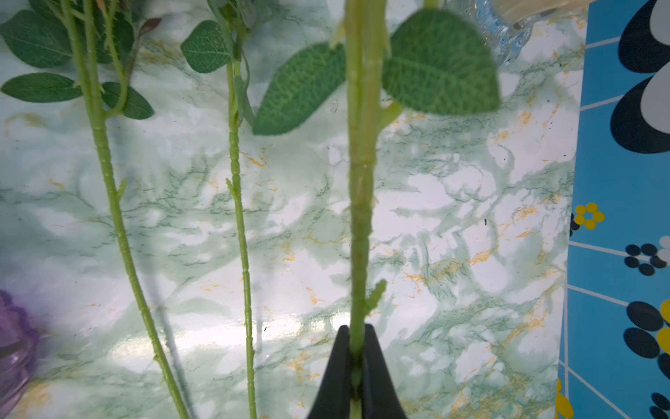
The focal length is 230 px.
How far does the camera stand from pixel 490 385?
0.270m

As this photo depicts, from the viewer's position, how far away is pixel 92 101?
5.97 inches

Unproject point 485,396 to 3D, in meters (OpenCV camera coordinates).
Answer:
(0.158, 0.206, 0.269)

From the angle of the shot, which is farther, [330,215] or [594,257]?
[594,257]

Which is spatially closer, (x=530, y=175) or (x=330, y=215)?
(x=330, y=215)

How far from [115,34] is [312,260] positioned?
0.203 m

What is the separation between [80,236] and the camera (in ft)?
0.548

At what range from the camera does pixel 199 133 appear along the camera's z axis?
0.592ft

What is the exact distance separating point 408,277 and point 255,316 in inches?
5.73

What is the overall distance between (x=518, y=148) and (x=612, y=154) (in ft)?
0.363

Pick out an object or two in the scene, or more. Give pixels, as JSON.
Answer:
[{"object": "green stem", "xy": [361, 217]}]

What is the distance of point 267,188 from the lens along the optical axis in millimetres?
195

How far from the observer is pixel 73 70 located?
0.157m

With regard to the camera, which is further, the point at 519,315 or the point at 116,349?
the point at 519,315

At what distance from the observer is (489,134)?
24.5 centimetres

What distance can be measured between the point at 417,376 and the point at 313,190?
21.1cm

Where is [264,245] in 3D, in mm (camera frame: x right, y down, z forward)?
(-71, 32, 198)

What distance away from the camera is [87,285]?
170mm
